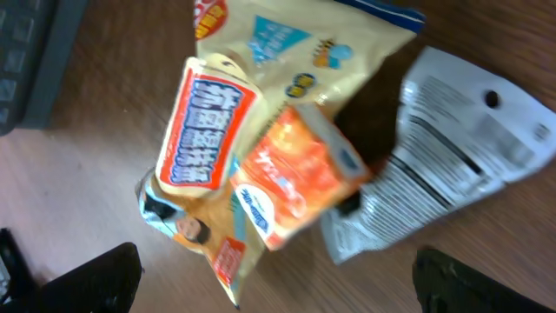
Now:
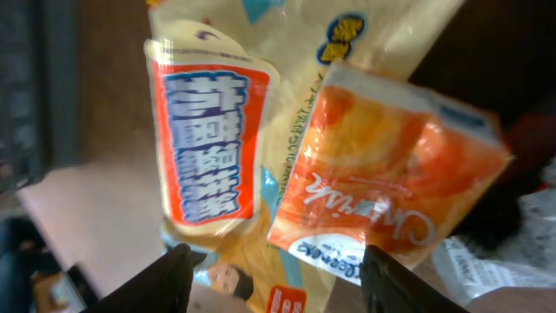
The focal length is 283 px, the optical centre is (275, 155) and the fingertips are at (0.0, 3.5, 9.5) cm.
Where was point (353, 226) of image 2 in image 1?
[272, 190]
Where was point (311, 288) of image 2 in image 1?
[250, 243]
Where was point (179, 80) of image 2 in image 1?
[202, 83]
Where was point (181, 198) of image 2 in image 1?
[173, 161]
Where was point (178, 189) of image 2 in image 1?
[174, 154]
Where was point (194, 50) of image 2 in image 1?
[217, 69]
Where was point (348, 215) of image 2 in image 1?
[273, 182]
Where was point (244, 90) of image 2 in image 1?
[238, 100]
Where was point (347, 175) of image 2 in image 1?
[280, 155]
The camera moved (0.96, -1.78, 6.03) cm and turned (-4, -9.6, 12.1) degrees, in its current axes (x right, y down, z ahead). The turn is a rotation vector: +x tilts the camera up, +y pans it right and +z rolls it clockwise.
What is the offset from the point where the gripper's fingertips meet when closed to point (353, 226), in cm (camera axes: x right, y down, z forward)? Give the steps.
In image 1: (272, 190)
Lens distortion: small
With the camera's turn undone = (272, 190) rotated by (4, 9.6, -12.1) degrees = (325, 165)
Parallax in y = 165 - 226 = -61 px
Pixels from centre = 165 - 155 = 10 px
Depth = (focal length · move down - pixels from centre · move ahead) / parallax = (283 · (-1.78) - 10 · 6.03) / (-61) = (-503.74 - 60.3) / (-61) = -564.04 / (-61) = 9.2 cm
Right of the camera = (x - centre x) · depth / focal length = (353 - 275) · 9.2 / 283 = 2.5 cm
Down from the camera = (y - centre y) · depth / focal length = (226 - 155) · 9.2 / 283 = 2.3 cm
From the fingertips = (right, down, depth) - fingertips = (2.5, 2.3, 9.2) - (0.0, 3.5, 9.5) = (2.5, -1.2, -0.3) cm
Between the fingers? maybe
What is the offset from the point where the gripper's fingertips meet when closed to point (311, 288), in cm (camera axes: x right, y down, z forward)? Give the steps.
In image 1: (250, 243)
Lens distortion: small
With the camera's turn undone = (250, 243) rotated by (4, 9.6, -12.1) degrees = (314, 220)
Parallax in y = 220 - 288 = -68 px
Pixels from centre = 220 - 155 = 65 px
Depth = (focal length · move down - pixels from centre · move ahead) / parallax = (283 · (-1.78) - 65 · 6.03) / (-68) = (-503.74 - 391.95) / (-68) = -895.69 / (-68) = 13.2 cm
Right of the camera = (x - centre x) · depth / focal length = (311 - 275) · 13.2 / 283 = 1.7 cm
Down from the camera = (y - centre y) · depth / focal length = (288 - 155) · 13.2 / 283 = 6.2 cm
From the fingertips = (right, down, depth) - fingertips = (1.7, 6.2, 13.2) - (0.0, 3.5, 9.5) = (1.7, 2.7, 3.7) cm
Between the fingers? no
